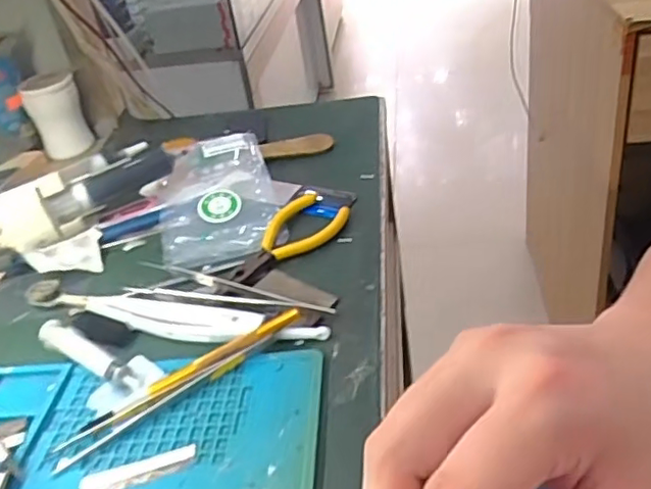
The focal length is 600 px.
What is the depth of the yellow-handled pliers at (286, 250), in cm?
44.8
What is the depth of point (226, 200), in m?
0.506
